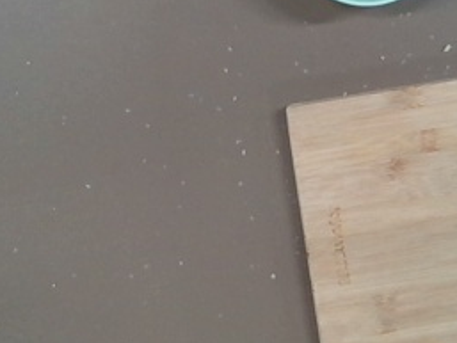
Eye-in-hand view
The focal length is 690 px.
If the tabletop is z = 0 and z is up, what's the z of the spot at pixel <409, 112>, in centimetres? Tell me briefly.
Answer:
Its height is 1.5 centimetres.
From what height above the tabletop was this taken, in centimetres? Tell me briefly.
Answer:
It's 55.5 centimetres up.
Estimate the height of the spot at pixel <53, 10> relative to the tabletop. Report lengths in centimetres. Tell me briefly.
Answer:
It's 0.0 centimetres up.
